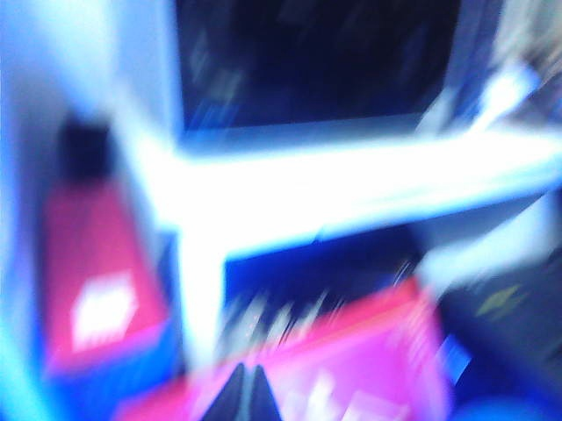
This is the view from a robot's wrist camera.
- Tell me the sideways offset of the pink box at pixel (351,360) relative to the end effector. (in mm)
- 85 millimeters to the right
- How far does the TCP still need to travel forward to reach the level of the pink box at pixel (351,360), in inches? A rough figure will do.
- 11 inches
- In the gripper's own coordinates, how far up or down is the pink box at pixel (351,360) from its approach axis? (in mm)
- 327 millimeters down
